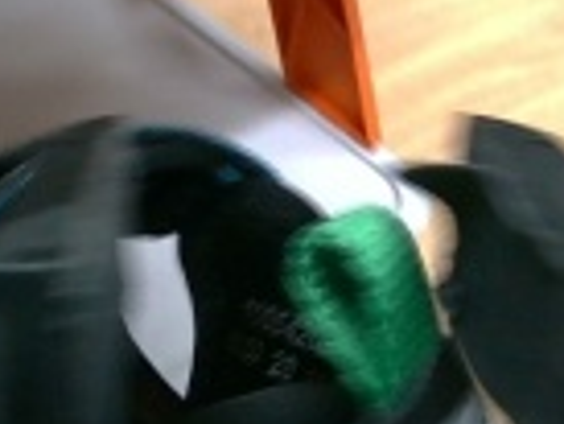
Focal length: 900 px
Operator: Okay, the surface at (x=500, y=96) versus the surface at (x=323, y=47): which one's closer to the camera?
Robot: surface at (x=323, y=47)
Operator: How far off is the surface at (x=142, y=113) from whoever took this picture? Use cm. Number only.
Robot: 27.8
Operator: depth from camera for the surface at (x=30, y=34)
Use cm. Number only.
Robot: 29.2
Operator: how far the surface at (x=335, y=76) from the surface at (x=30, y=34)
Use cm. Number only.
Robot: 10.1
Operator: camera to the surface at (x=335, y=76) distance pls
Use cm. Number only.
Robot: 28.8
